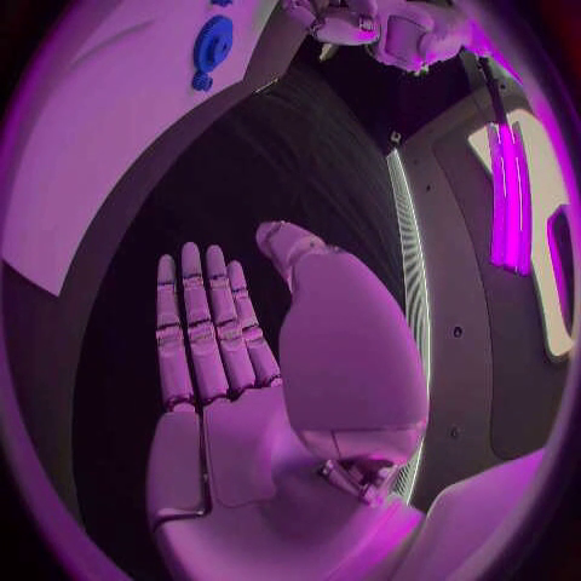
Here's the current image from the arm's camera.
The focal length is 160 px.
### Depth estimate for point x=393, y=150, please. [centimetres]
Around 201.1 centimetres.

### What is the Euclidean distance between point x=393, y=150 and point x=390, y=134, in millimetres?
Around 229 millimetres.

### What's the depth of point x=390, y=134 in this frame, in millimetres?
Around 1878 millimetres.

